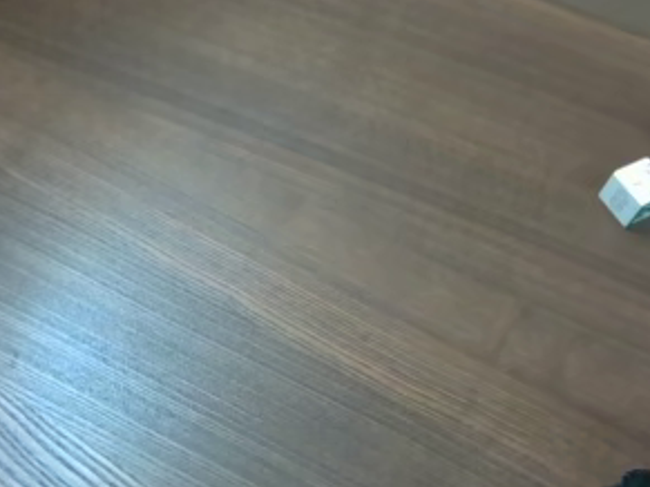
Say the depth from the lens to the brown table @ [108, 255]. Estimated at 485 mm.
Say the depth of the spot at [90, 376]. Estimated at 441 mm.
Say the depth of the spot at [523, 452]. Estimated at 436 mm.
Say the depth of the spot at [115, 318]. Estimated at 462 mm.
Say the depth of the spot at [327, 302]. Estimated at 479 mm.
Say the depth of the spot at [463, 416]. Estimated at 445 mm.
